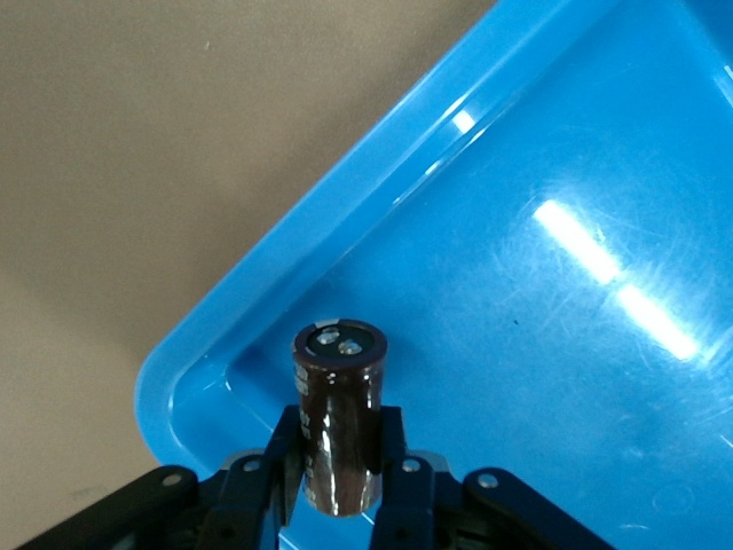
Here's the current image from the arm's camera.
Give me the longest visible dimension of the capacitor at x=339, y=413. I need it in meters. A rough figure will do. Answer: roughly 0.07 m
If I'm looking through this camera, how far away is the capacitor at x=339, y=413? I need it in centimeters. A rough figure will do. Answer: roughly 13 cm
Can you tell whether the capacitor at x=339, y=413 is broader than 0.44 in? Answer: yes
